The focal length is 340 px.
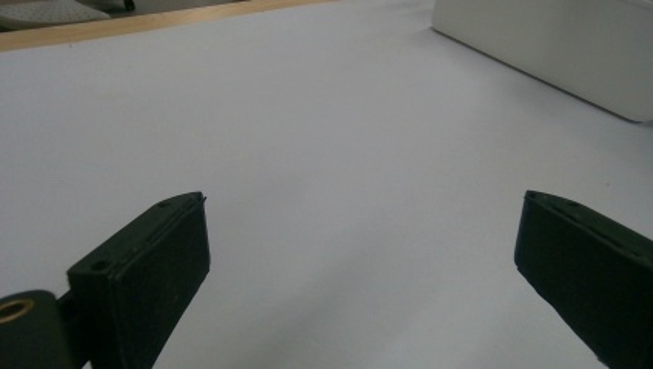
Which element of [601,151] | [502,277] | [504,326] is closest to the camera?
[504,326]

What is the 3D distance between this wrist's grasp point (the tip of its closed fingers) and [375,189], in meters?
0.11

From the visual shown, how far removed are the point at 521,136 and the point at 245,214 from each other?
0.24 meters

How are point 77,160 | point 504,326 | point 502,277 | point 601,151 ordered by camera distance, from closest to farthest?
1. point 504,326
2. point 502,277
3. point 77,160
4. point 601,151

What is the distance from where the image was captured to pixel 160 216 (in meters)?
0.08

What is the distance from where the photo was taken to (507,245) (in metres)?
0.20

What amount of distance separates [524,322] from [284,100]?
8.90 inches

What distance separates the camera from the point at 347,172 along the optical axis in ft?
0.75

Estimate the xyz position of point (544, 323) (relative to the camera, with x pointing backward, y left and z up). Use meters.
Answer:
(-0.167, -0.110, -0.070)

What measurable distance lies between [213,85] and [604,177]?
325mm

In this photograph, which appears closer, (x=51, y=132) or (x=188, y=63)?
(x=51, y=132)

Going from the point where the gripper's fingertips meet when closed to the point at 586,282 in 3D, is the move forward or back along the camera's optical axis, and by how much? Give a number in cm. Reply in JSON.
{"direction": "back", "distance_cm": 5.1}

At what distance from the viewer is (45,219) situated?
0.18 meters

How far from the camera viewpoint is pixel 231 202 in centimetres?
20.0

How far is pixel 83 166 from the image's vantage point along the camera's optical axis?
206 millimetres

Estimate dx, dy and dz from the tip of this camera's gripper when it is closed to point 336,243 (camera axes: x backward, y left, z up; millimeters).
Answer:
(-73, 4, -25)

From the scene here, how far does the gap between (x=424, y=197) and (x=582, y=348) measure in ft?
0.36

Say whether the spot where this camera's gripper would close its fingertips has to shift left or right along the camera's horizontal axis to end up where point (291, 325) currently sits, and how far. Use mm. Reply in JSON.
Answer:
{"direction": "left", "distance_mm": 26}

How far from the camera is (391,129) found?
0.883ft

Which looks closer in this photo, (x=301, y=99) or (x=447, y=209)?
(x=447, y=209)

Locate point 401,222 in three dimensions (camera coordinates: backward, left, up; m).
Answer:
(-0.203, -0.045, -0.023)

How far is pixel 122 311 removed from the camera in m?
0.06

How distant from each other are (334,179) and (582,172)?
0.20 metres

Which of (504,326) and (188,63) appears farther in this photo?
(188,63)

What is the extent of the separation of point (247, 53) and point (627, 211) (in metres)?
0.34

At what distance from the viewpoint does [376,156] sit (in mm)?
244

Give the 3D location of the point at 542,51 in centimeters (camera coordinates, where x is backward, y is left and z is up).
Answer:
(-34.4, -22.4, 13.9)
